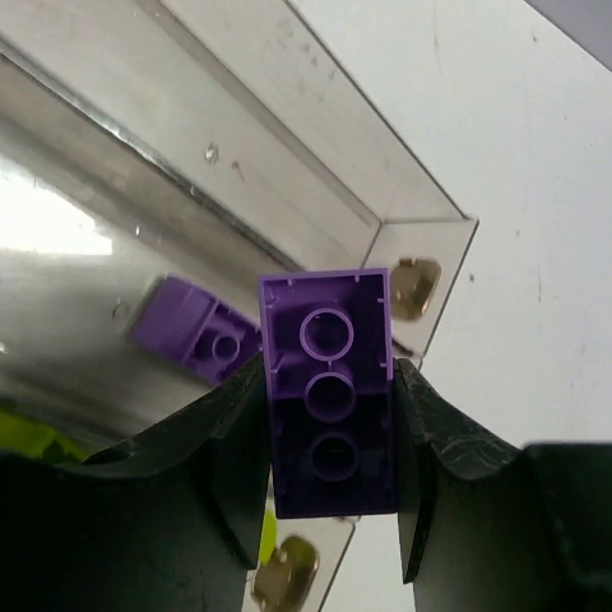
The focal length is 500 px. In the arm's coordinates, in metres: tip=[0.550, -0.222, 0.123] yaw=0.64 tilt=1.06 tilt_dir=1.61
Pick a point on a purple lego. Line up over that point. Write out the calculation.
Purple lego: pixel (328, 370)
Where the gripper would land: (205, 340)
Error right in the picture ~ -0.019 m, ignoring height (the point only appears right of the landing spot because of the viewpoint)
Error up in the picture ~ 0.004 m
Picture right, in the arm's axes = (cos(yaw), sin(yaw)) = (cos(0.64), sin(0.64)) = (0.802, 0.597)
Picture up, in the arm's axes = (-sin(yaw), cos(yaw)) = (-0.597, 0.802)
Move = error right * picture right + error up * picture up = -0.019 * (0.802, 0.597) + 0.004 * (-0.597, 0.802) = (-0.018, -0.008) m
Goal = tip + move = (0.550, -0.222) + (-0.018, -0.008) = (0.532, -0.230) m
Length of the move = sqrt((-0.018)**2 + (-0.008)**2) = 0.01970 m
Lined up before moving (within 0.02 m)? 0.01970 < 0.02, so yes
